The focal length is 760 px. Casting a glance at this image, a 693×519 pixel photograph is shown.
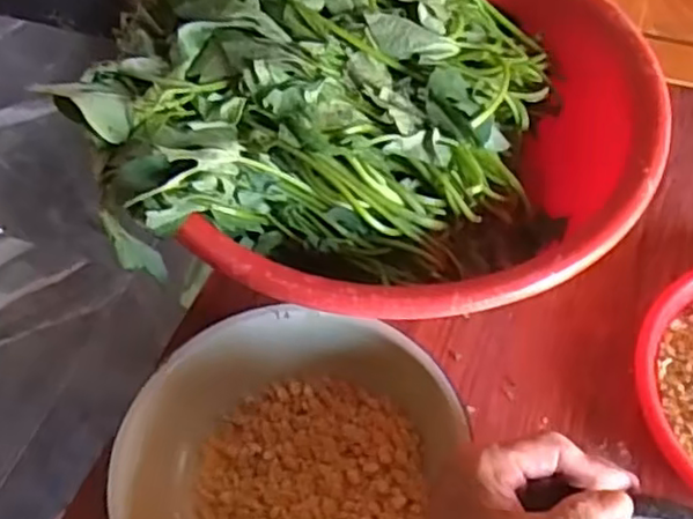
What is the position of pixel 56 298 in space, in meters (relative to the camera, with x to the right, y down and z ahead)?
(-0.392, 0.053, 1.056)

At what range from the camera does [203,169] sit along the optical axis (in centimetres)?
43.2

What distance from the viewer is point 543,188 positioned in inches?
22.50

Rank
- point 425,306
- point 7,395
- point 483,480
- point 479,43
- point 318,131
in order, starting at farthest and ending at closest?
point 7,395 → point 479,43 → point 318,131 → point 425,306 → point 483,480

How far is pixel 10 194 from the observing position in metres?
1.19

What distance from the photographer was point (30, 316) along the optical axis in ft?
3.42

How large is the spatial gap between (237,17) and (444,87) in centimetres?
13.6

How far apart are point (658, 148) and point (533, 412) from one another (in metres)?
0.18

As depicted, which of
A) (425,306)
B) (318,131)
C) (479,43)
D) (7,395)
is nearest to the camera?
(425,306)

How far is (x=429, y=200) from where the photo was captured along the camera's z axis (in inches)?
18.51

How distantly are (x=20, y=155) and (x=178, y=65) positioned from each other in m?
0.84

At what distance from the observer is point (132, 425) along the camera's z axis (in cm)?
42.5

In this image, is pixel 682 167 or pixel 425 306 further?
pixel 682 167

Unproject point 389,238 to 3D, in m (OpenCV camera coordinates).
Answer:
(0.027, -0.013, 0.469)

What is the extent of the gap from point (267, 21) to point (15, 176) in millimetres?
846

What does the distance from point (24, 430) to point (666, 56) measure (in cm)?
88.8

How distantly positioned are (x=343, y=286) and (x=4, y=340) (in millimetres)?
746

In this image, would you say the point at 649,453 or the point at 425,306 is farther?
the point at 649,453

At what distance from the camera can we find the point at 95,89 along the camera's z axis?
1.509 feet

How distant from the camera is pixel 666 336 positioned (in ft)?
1.62

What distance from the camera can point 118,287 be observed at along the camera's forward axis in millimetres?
1071

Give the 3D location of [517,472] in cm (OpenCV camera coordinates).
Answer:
(7.9, 9.8, 34.8)

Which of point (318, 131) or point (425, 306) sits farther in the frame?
point (318, 131)
